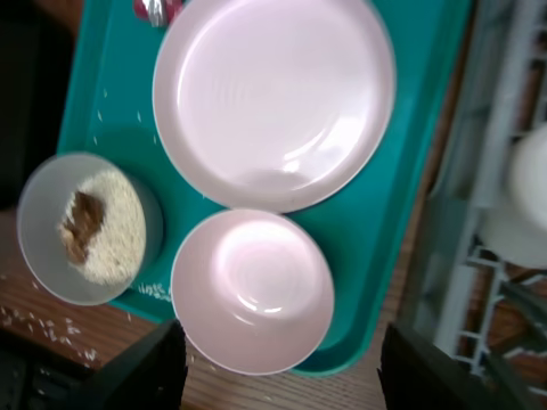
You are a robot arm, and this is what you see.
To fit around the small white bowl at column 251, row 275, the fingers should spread 0.121 m.
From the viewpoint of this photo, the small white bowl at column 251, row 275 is 0.305 m away.
